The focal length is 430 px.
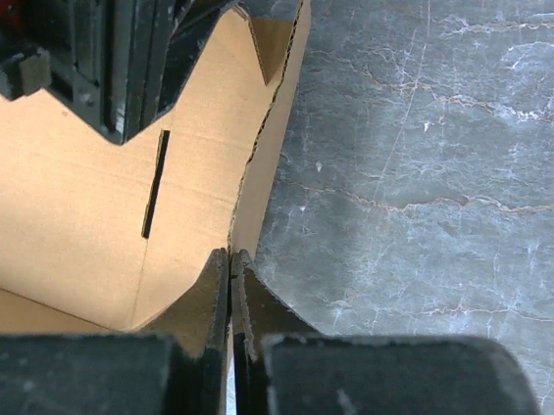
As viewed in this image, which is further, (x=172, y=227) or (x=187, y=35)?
(x=172, y=227)

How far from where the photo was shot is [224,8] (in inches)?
4.88

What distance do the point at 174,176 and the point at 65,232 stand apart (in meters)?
0.079

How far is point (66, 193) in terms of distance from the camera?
238 millimetres

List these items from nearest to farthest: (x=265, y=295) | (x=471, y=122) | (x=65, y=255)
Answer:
(x=265, y=295)
(x=471, y=122)
(x=65, y=255)

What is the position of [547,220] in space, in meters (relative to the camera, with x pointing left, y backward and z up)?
(-0.134, -0.225, -0.007)

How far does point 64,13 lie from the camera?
7.3 cm

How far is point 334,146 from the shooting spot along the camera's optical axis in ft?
0.755

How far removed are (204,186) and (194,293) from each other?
4.95 inches

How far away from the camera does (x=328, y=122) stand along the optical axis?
229 mm

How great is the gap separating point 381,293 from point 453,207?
0.193ft

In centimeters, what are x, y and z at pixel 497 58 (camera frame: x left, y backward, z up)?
(-10.7, -21.7, 7.3)

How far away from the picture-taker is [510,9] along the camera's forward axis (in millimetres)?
214

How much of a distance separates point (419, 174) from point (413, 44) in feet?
0.215

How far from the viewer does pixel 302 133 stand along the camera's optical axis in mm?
231

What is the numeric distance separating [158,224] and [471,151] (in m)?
0.168

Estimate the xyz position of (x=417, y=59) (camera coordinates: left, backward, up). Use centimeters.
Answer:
(-7.0, -22.1, 7.5)

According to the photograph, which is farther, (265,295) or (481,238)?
(481,238)

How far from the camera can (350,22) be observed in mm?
221

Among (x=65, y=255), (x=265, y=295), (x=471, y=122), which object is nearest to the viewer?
(x=265, y=295)

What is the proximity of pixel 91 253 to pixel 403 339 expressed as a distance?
238 millimetres

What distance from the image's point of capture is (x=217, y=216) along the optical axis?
0.221 meters
